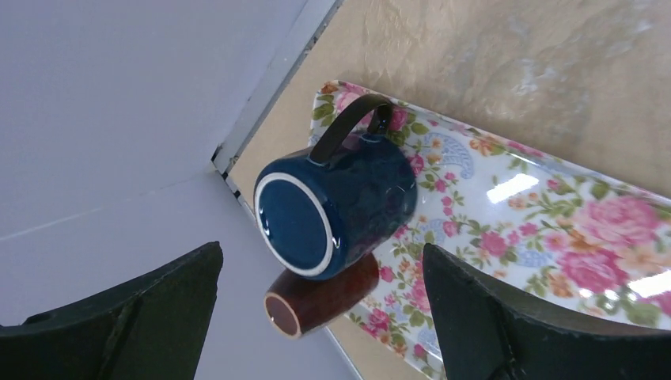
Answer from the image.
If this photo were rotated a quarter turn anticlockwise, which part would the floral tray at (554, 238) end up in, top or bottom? top
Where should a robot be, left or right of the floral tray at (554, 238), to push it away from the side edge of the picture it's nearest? right
